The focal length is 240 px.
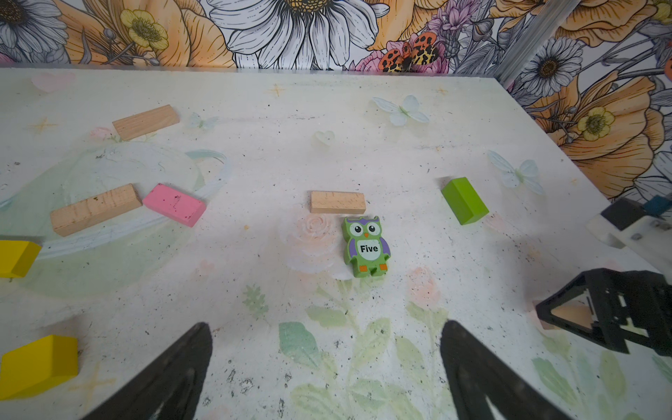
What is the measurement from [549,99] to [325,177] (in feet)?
2.075

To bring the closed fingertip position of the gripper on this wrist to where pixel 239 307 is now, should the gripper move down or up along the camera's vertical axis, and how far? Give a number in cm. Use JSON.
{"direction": "down", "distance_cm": 5.2}

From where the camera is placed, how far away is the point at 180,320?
0.763 ft

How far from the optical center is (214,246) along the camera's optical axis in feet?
0.903

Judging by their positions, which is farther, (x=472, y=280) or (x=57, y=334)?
(x=472, y=280)

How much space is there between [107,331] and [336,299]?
0.719 ft

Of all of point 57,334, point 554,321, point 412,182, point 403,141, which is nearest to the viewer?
point 57,334

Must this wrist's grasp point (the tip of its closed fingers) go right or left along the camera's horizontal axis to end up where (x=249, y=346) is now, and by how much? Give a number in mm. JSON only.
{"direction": "left", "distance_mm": 76}

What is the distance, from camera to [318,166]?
364 millimetres

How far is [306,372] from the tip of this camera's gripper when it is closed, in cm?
17.1

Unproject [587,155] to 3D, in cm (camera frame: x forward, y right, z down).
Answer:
(53.1, 58.4, -9.8)

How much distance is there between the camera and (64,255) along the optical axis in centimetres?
24.4

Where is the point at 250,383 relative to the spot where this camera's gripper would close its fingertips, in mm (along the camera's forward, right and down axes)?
(124, -71, 105)

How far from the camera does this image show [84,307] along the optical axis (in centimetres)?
22.5

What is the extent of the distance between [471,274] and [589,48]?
0.577 m

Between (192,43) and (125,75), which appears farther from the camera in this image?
(192,43)

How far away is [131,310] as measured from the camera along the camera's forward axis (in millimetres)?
230

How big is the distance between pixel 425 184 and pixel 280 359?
1.007 ft

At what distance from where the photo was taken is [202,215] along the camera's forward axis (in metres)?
0.292

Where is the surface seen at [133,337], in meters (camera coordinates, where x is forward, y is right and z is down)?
(0.220, -0.180, 0.118)

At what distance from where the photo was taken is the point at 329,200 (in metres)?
0.319

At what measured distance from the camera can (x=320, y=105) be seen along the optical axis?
1.445 feet

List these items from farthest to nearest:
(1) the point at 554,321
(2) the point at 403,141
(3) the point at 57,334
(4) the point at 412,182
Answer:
(2) the point at 403,141 > (4) the point at 412,182 > (1) the point at 554,321 > (3) the point at 57,334

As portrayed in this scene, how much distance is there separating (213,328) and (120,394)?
0.196m

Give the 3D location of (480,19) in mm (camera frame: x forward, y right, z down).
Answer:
(532, 345, -385)

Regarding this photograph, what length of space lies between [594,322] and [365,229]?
235 mm

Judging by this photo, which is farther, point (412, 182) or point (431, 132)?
point (431, 132)
